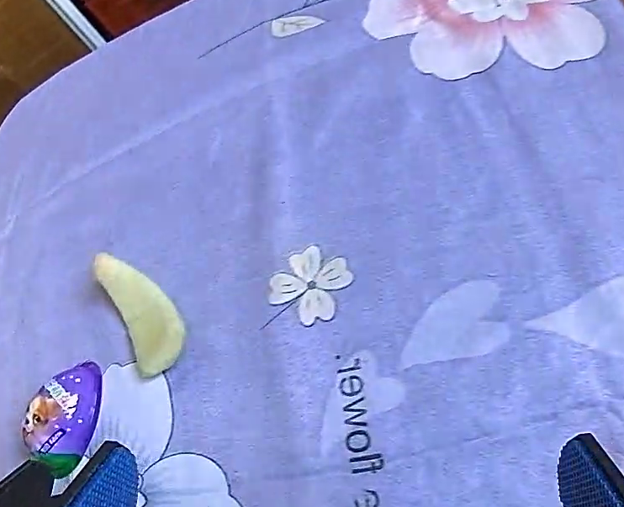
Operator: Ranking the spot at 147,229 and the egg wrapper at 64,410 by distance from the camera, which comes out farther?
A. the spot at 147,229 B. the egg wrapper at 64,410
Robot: A.
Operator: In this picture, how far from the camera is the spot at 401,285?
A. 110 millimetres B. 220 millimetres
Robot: B.
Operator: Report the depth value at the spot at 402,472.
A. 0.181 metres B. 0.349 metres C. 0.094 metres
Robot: A.
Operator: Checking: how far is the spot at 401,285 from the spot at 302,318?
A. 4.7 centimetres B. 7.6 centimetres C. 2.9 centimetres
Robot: A.
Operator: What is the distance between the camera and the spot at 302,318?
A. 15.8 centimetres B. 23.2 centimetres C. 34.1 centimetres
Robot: B.
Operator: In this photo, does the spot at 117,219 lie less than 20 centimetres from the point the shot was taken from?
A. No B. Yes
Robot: A.
